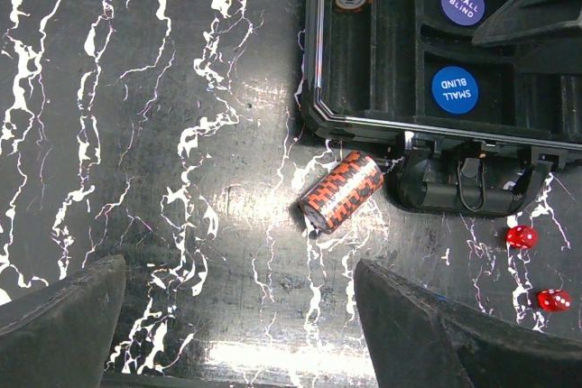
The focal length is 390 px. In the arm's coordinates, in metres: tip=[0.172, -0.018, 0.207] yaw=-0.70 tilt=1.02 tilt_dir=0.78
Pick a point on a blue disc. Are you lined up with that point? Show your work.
Blue disc: at (454, 83)
Where the gripper would land if lowered vertically: (210, 270)
Gap right in the image ≈ 0.235 m
Gap up in the image ≈ 0.181 m
Image right, in the arm's axes = (cos(yaw), sin(yaw)) = (cos(-0.70), sin(-0.70)) = (0.765, -0.644)
Image up, in the arm's axes = (-sin(yaw), cos(yaw)) = (0.644, 0.765)
Move = gap right × image right + gap up × image up = 0.235 × (0.765, -0.644) + 0.181 × (0.644, 0.765) = (0.296, -0.013) m
Target = tip + move = (0.172, -0.018) + (0.296, -0.013) = (0.468, -0.031) m
Distance to move = √(0.296² + (-0.013)²) = 0.296 m
Lined up (within 0.02 m)? 0.296 ≥ 0.02, so no
